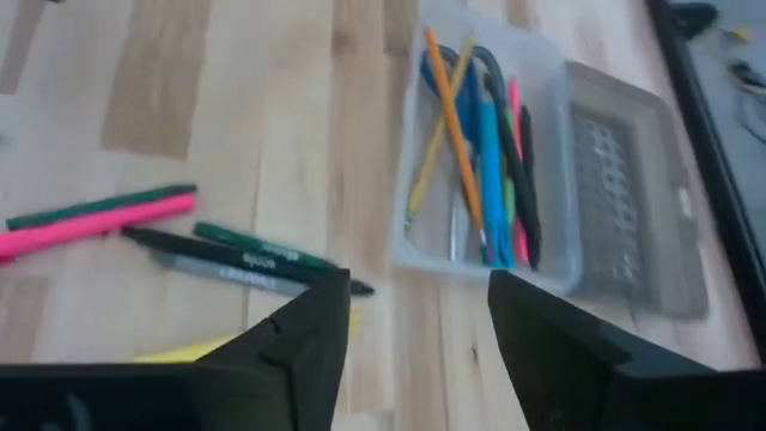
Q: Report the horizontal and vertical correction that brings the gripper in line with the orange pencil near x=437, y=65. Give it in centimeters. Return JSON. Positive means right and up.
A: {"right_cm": 2.8, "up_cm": 6.1}
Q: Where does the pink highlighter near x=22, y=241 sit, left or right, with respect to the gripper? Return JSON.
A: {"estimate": "left"}
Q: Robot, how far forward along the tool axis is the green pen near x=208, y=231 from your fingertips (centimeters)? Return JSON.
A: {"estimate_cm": 10.7}
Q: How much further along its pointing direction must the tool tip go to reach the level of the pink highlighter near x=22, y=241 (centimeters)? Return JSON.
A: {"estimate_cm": 7.6}
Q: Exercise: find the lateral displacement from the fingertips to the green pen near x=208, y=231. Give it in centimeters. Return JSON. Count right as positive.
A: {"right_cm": -11.1}
